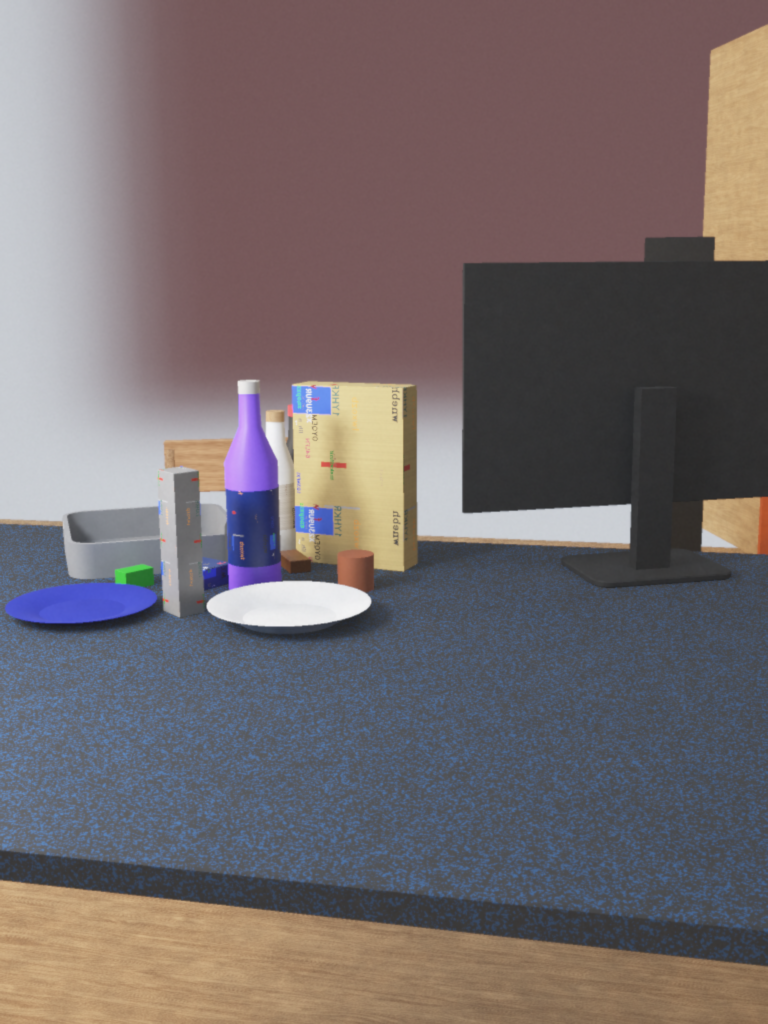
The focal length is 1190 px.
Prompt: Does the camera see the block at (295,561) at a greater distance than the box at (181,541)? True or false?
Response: true

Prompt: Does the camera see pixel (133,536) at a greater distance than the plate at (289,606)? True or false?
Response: true

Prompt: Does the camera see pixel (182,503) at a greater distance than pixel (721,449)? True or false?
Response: false

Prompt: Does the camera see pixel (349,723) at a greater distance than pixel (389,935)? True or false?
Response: false

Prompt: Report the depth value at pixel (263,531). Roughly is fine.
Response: 1.7 m

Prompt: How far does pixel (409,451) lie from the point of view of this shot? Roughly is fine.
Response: 1.8 m

